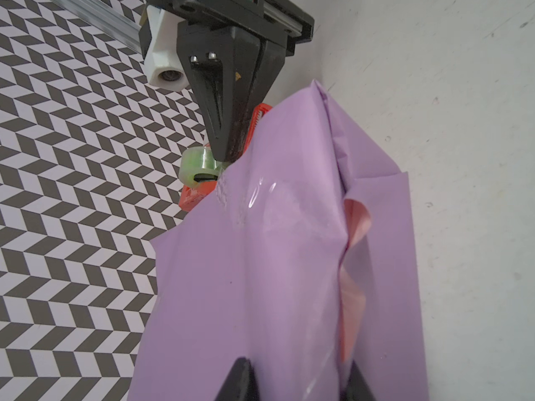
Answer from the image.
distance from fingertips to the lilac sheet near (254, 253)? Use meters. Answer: 0.035 m
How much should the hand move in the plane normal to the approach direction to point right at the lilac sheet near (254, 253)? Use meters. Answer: left: 0.008 m, then up: 0.026 m
